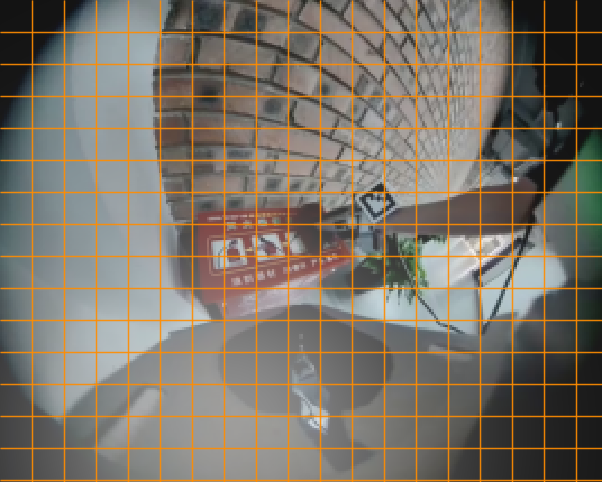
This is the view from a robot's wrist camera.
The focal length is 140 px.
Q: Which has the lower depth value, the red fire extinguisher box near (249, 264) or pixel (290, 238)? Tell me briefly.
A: The red fire extinguisher box near (249, 264) is nearer.
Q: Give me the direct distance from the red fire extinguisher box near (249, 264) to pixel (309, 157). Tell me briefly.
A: Somewhere around 29 cm.
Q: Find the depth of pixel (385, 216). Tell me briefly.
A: It's about 24 cm away.
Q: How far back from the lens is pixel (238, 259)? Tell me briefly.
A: Looks like 26 cm.
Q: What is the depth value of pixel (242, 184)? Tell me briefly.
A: Roughly 31 cm from the viewpoint.
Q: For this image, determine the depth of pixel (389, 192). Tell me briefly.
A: 23 cm.
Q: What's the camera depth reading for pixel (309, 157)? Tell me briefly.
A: I'd say 34 cm.
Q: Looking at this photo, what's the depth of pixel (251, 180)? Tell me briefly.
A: Estimated at 31 cm.
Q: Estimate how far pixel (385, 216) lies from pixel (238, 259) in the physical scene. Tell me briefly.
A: roughly 29 cm
